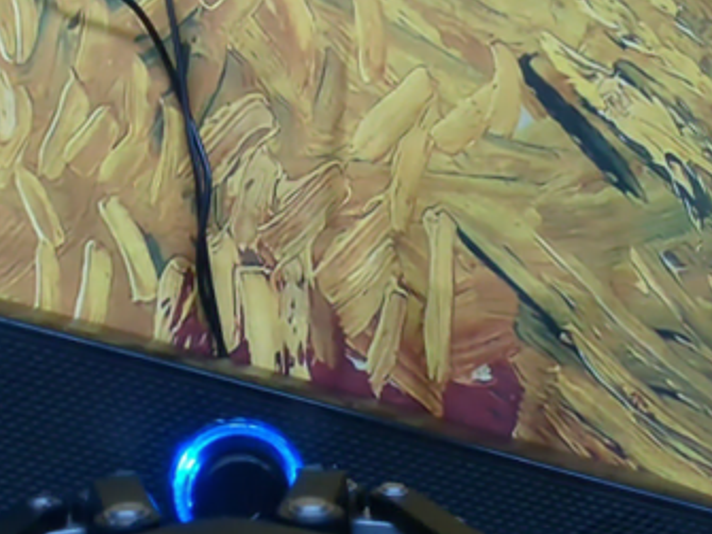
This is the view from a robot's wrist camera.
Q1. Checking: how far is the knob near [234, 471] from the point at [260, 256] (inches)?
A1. 4.0

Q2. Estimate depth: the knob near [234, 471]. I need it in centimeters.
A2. 22.5

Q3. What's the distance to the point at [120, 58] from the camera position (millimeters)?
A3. 303

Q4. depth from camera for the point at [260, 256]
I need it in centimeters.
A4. 31.3

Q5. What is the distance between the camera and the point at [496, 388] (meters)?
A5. 0.331

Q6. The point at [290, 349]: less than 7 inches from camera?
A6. no

